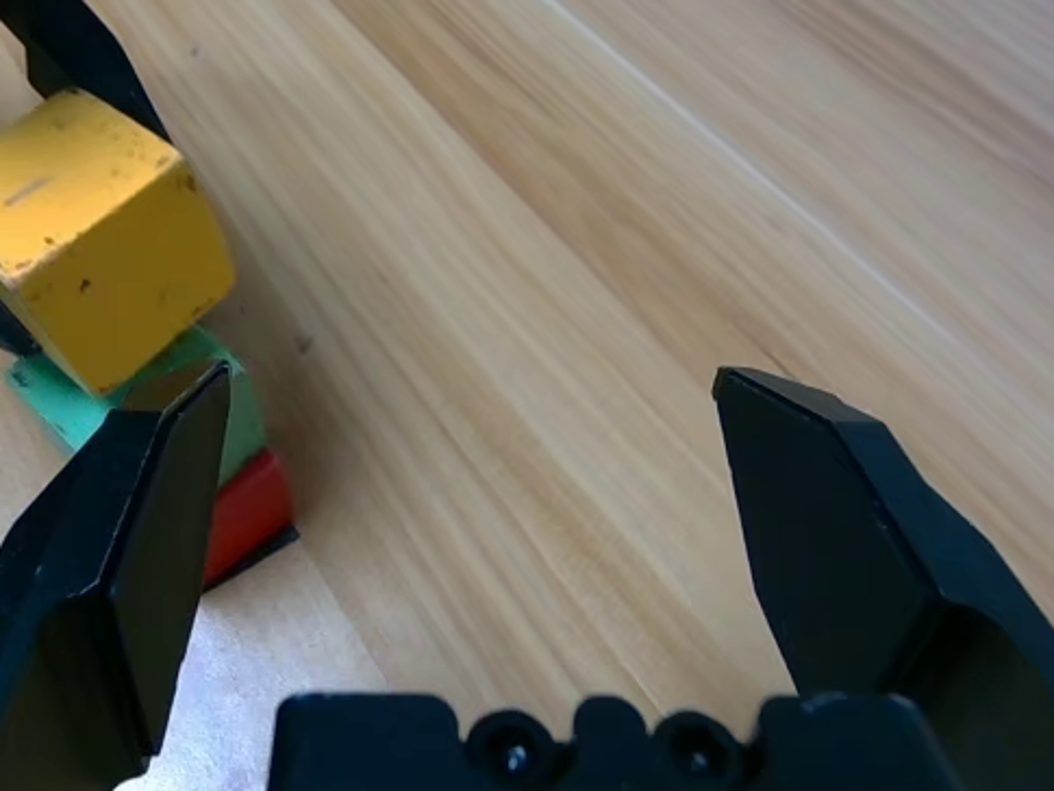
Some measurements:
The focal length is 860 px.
the yellow block @ column 81, row 216 grip opening (cm)	5.6
dist the green block @ column 61, row 405 to the yellow block @ column 81, row 216 (cm)	5.3
the yellow block @ column 81, row 216 z distance from camera (cm)	16.5
camera-to-red block @ column 255, row 503 distance (cm)	23.7
